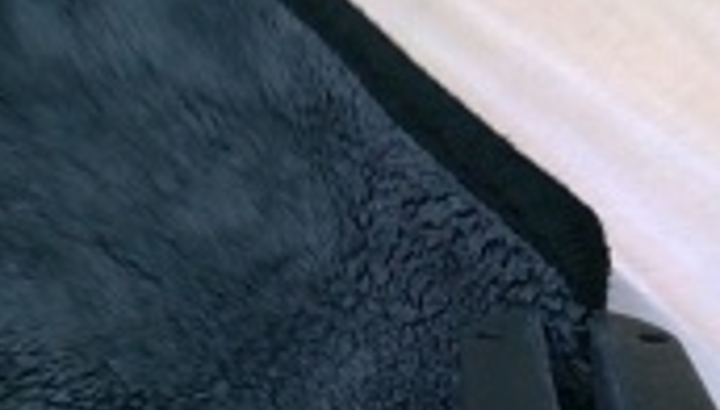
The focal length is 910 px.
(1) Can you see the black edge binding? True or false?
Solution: true
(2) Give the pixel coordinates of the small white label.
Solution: I don't see any small white label in this image.
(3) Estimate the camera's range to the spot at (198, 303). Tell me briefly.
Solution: Approximately 0.150m.
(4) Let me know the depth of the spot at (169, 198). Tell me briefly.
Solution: The camera is 0.171m from the spot at (169, 198).
